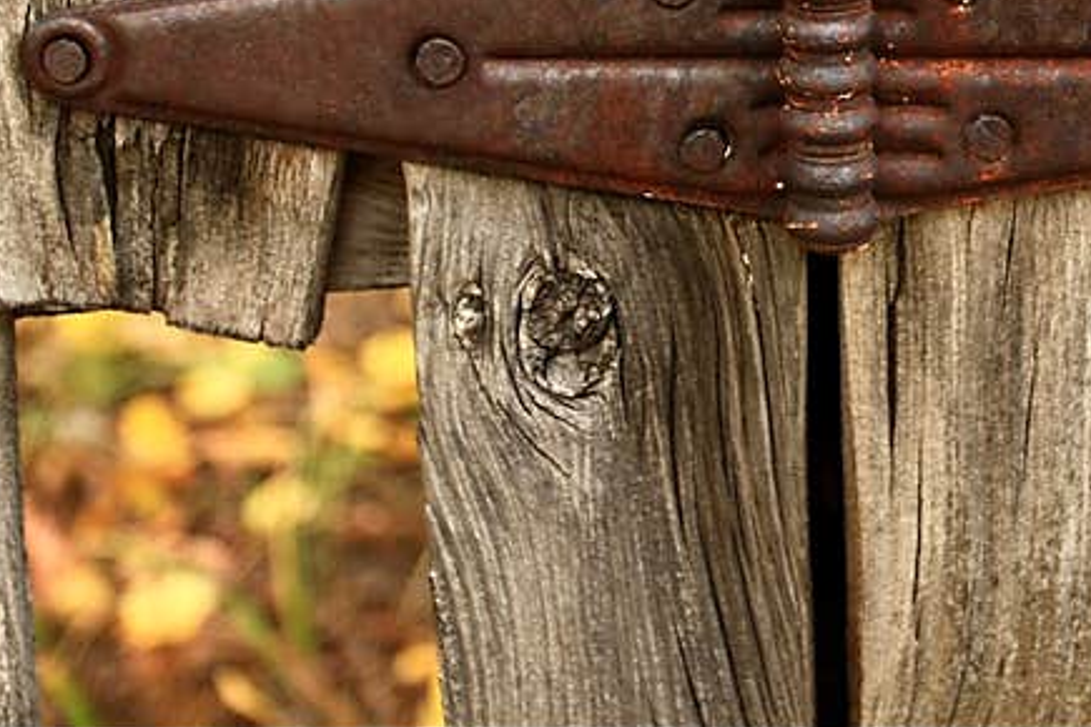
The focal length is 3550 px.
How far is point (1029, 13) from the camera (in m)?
0.714
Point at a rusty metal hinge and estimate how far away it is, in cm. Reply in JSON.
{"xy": [838, 56], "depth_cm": 70.6}
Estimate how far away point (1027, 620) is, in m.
0.755
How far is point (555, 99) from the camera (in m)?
0.716
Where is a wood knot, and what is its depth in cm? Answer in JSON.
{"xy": [565, 329], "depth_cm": 73.6}
